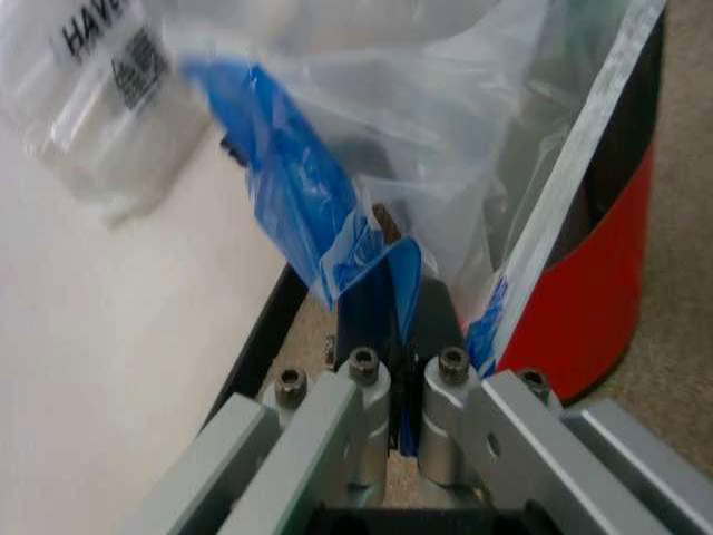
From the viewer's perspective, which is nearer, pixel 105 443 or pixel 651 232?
pixel 651 232

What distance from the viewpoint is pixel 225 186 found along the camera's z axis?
44.8 cm

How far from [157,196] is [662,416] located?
48.5cm

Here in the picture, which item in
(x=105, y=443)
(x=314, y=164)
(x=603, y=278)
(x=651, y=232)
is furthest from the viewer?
(x=105, y=443)

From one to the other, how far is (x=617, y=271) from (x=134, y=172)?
0.432 meters

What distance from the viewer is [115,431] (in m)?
0.400

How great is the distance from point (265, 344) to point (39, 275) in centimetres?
25.5

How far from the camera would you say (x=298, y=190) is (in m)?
0.118

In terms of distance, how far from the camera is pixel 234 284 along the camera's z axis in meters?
0.474

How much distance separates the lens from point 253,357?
500mm

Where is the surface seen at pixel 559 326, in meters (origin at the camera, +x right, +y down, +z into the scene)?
(0.135, 0.028, 0.237)

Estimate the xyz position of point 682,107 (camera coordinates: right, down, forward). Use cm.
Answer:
(32.4, -12.0, 35.5)

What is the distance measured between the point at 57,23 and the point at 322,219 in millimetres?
347

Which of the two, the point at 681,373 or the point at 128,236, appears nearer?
the point at 681,373

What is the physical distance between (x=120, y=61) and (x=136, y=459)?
0.327 metres

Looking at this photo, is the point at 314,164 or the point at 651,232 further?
the point at 651,232

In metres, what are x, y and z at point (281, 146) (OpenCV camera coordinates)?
(-0.024, -0.030, 0.118)

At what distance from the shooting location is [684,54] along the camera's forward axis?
0.374m

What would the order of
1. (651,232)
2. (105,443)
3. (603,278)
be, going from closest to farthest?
(603,278), (651,232), (105,443)

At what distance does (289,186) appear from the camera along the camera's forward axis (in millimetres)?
119

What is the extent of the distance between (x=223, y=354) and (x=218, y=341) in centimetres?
1.6

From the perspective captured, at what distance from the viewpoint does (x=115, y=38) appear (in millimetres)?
337

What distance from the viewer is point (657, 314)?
0.294 meters
